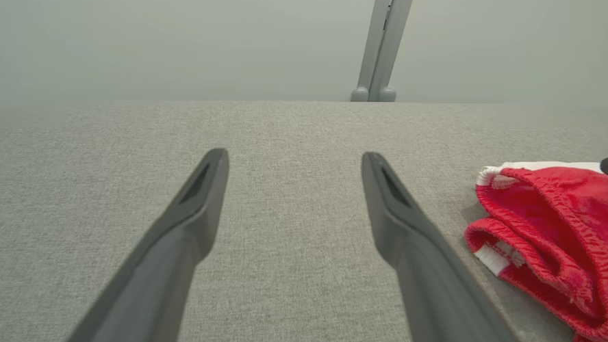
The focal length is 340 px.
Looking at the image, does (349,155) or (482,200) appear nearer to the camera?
(482,200)

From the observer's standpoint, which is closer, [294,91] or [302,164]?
[302,164]

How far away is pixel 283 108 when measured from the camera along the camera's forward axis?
1.250ft

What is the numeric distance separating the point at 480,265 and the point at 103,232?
25.7 centimetres

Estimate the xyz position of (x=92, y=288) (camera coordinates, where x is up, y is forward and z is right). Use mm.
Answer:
(-70, 193, -126)

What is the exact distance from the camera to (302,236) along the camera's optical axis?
0.238 m

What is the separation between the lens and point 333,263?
22.4 cm

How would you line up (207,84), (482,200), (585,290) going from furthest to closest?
(207,84)
(482,200)
(585,290)

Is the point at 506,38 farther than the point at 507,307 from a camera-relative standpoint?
Yes

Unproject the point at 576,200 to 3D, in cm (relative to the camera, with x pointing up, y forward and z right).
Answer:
(-1.8, 21.7, 17.2)

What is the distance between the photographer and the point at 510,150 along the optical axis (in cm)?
35.5

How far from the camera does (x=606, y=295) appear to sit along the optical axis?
178 mm

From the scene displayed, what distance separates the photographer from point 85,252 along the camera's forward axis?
210 millimetres

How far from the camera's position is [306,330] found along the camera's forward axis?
0.631ft

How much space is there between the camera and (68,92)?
2.020 ft

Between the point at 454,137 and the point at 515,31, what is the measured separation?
0.494m

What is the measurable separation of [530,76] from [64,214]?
2.963ft

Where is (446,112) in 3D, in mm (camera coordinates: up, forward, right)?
(74, 420, 176)

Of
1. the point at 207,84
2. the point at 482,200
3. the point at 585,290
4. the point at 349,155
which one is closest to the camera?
the point at 585,290

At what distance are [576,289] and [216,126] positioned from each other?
298mm

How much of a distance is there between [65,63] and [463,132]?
67.8 cm

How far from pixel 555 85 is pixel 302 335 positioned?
891mm

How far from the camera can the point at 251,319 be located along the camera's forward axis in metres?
0.193
